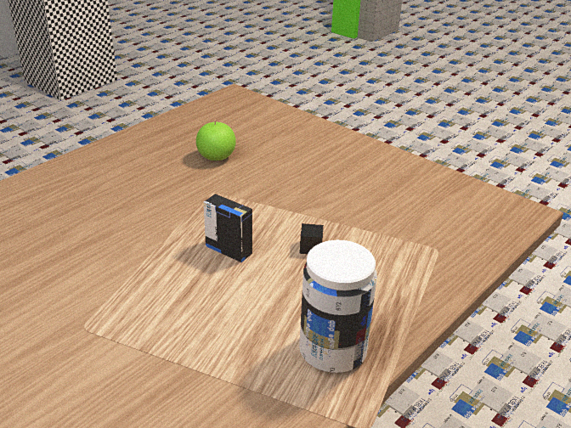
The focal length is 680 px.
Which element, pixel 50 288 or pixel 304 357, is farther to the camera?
pixel 50 288

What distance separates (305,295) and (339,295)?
0.168ft

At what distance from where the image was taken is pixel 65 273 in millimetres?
997

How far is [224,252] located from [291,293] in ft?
0.43

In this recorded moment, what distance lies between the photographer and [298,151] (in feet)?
4.34

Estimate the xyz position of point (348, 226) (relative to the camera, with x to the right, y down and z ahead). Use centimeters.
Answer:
(10.4, 2.0, 111.7)

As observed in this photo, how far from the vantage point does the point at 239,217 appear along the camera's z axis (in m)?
0.98

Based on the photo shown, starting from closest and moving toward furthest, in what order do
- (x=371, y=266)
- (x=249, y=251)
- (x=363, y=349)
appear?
(x=371, y=266), (x=363, y=349), (x=249, y=251)

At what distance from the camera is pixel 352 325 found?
803 mm

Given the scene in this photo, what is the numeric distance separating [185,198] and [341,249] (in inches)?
17.24

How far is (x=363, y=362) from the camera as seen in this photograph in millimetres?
868

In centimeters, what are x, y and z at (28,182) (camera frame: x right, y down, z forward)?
(-46.5, -5.8, 120.5)

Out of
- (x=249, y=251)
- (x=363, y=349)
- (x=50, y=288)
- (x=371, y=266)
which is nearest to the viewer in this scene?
(x=371, y=266)

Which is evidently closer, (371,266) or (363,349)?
(371,266)

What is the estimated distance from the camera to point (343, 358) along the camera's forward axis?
2.728 feet

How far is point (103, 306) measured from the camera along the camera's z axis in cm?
93.9

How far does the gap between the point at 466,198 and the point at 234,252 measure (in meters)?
0.44

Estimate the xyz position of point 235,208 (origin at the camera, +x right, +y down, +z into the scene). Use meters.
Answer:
(-0.073, -0.008, 0.998)

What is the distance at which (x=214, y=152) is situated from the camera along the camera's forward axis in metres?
1.25

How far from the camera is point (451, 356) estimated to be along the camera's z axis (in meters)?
1.83

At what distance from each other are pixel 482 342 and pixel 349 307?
1.21m

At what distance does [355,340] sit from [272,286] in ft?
0.66
